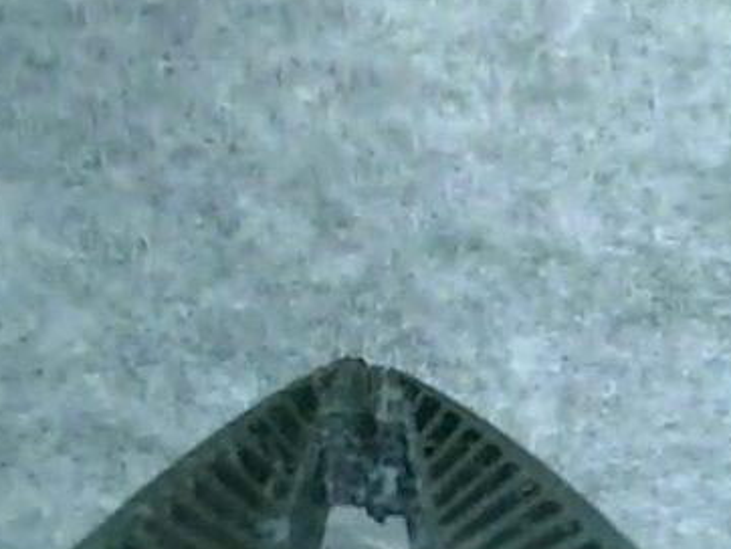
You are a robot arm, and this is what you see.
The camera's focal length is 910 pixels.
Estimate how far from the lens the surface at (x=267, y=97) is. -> 14.6 cm.
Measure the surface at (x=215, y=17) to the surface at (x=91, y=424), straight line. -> 6.7 cm.
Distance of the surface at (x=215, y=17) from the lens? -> 14.8 cm.
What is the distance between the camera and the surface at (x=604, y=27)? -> 14.0 cm.
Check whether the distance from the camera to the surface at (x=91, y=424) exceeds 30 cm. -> No.
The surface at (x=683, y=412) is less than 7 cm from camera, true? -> No.
